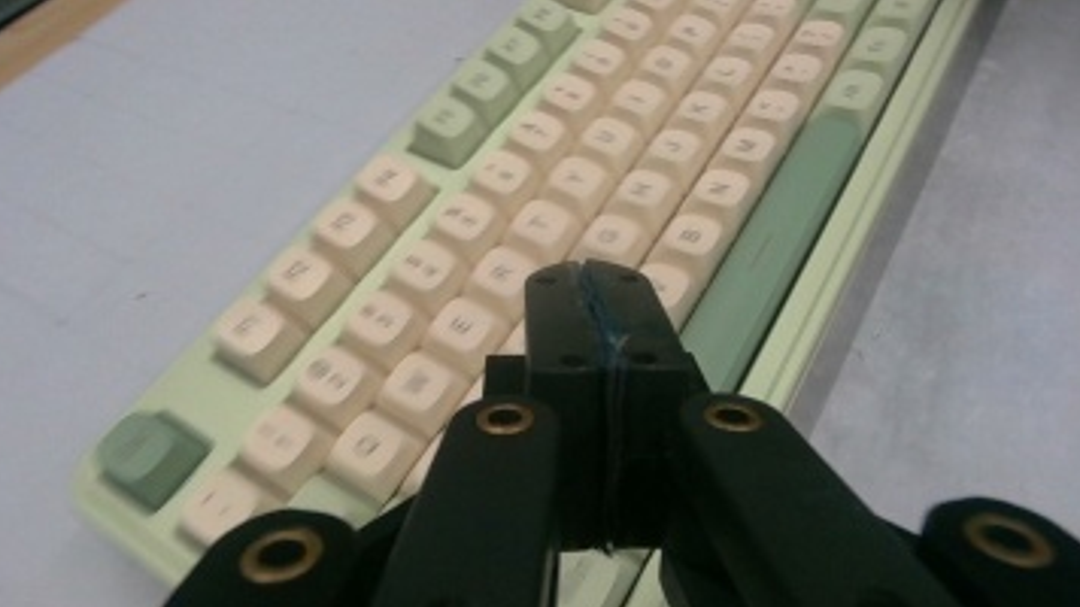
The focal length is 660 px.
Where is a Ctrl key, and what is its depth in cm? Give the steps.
Pixel: (150, 453)
Opposite edges: (115, 428), (182, 481)
Size in the image = sqrt((182 - 115)^2 + (481 - 428)^2) = 85 px
Physical size ≈ 1.9 cm
Depth = focal length * physical size / size in the image = 660 * 1.9 / 85 = 14.8 cm
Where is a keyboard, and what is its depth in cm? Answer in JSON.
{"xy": [665, 135], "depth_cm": 19.4}
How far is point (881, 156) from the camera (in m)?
0.192
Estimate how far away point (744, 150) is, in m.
0.190
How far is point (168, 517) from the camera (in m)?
0.151
